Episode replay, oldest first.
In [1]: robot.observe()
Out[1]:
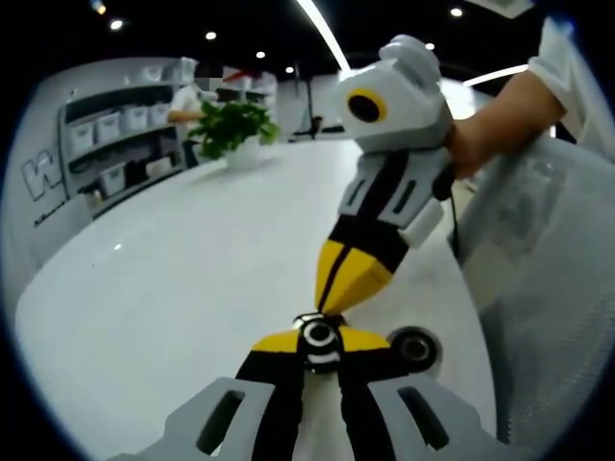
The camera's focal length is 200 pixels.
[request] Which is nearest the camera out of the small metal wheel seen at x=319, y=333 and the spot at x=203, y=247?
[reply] The small metal wheel seen at x=319, y=333.
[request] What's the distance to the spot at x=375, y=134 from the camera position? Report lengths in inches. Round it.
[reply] Approx. 5 inches.
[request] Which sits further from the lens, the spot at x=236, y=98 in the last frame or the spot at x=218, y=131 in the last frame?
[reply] The spot at x=236, y=98 in the last frame.
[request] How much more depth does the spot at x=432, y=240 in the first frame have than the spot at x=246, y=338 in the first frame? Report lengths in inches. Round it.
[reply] Approx. 4 inches.
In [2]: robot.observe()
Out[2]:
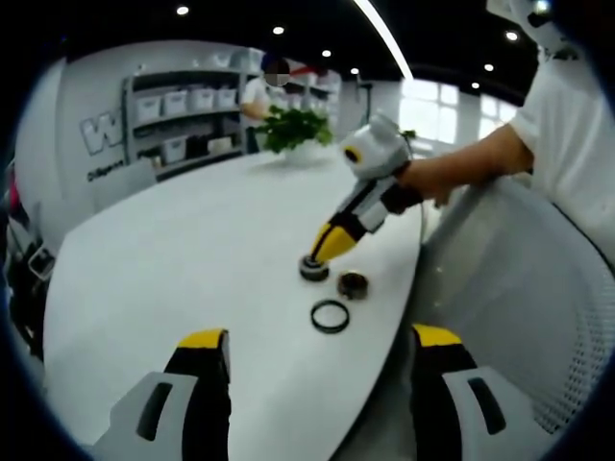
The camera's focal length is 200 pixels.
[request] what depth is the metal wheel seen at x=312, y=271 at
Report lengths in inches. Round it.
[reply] Approx. 11 inches.
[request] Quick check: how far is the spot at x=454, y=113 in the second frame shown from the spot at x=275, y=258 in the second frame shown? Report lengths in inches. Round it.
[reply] Approx. 207 inches.
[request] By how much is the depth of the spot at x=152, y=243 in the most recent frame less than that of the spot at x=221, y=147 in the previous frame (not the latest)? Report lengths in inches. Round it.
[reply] 12 inches.
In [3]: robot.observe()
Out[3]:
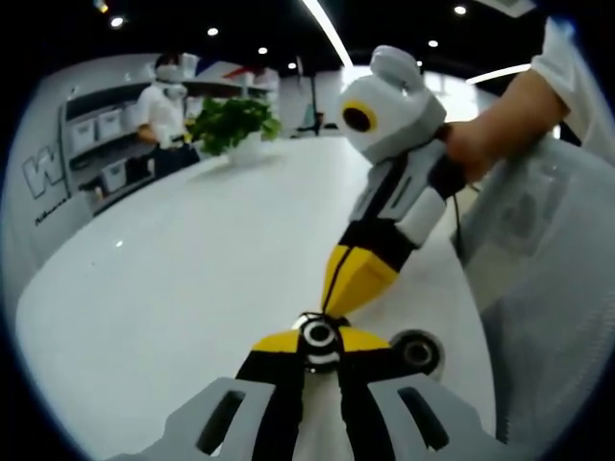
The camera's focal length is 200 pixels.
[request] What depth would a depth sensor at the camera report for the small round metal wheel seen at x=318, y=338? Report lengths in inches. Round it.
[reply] Approx. 5 inches.
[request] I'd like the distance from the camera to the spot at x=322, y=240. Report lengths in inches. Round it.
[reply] Approx. 10 inches.
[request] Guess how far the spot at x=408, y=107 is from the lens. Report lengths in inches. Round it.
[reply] Approx. 4 inches.
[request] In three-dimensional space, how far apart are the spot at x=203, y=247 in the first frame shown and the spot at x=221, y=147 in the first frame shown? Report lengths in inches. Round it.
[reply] Approx. 22 inches.
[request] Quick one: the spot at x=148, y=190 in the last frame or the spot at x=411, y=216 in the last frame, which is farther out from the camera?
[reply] The spot at x=148, y=190 in the last frame.
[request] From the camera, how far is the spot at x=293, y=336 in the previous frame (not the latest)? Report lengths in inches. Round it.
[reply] Approx. 8 inches.
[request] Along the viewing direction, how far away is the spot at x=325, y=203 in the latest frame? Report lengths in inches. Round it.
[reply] Approx. 14 inches.
